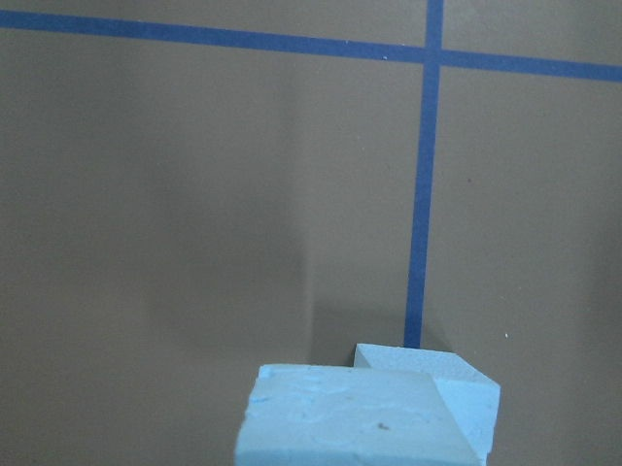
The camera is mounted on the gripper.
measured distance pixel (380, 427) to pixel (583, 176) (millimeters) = 237
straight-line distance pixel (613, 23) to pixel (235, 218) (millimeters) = 265
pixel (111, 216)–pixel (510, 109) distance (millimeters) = 247
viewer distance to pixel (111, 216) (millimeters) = 261
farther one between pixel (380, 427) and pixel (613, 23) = pixel (613, 23)
